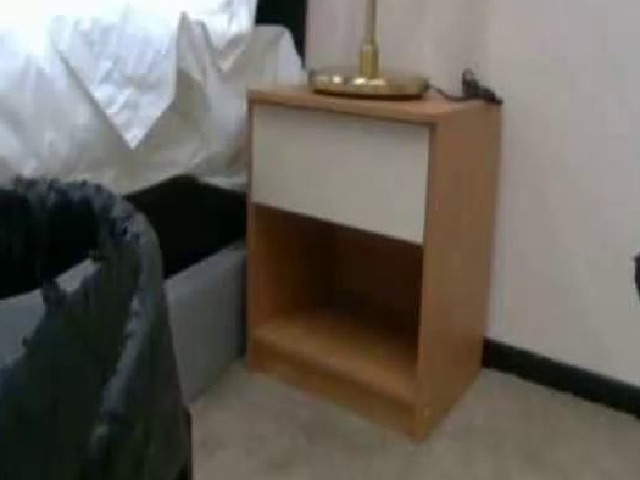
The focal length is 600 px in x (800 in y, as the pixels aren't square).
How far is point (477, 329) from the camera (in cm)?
123.7
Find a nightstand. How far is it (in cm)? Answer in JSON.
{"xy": [373, 193], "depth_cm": 101.5}
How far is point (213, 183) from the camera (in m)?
1.164
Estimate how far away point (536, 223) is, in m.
1.207
